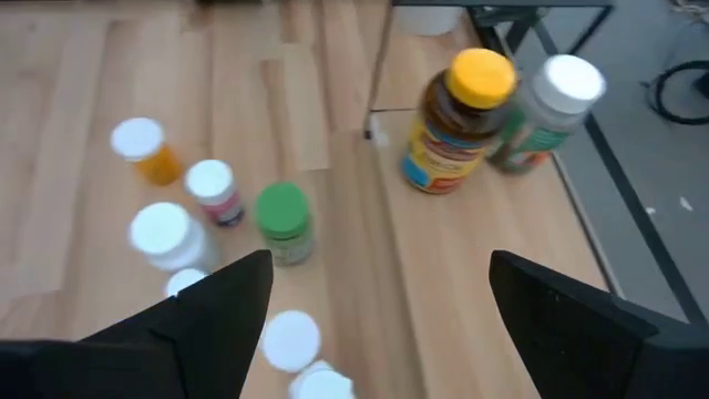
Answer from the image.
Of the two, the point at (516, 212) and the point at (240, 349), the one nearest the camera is the point at (240, 349).
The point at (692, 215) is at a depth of 1.39 m.
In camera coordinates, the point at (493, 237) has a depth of 0.35 m.
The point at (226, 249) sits 0.37 m from the camera.
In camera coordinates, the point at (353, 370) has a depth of 0.33 m.
